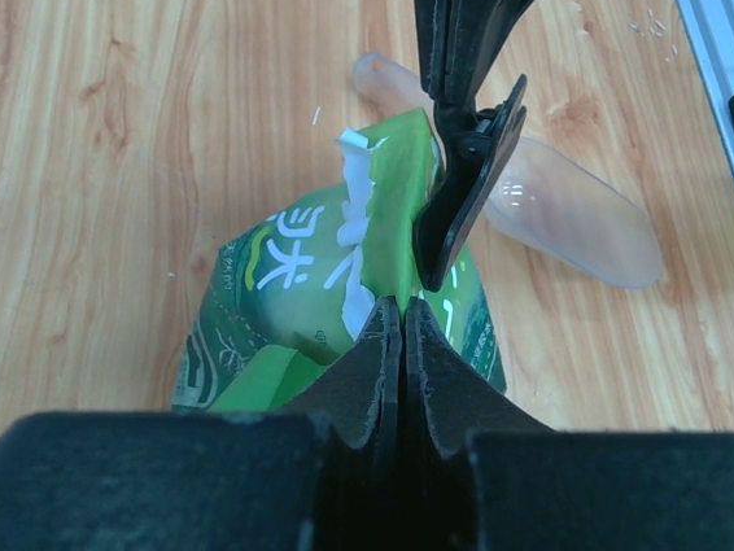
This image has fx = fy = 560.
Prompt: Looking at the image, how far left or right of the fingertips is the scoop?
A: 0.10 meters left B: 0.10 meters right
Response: B

